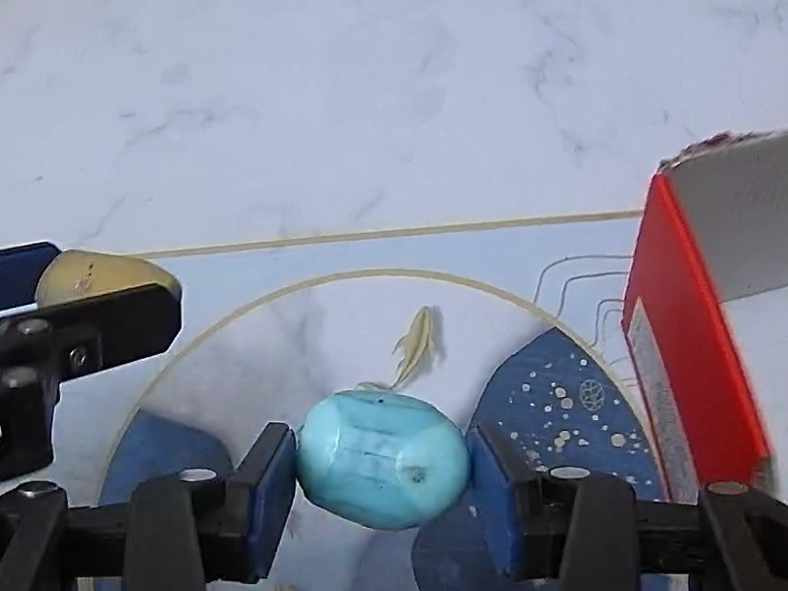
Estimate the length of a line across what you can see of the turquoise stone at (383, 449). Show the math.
True size ~ 2.7 cm
Opposite edges: (383, 390), (383, 529)
Apparent size = 529 - 390 = 139 px
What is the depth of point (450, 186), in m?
0.341
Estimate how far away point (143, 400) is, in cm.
31.3
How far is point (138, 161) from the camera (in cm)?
38.8
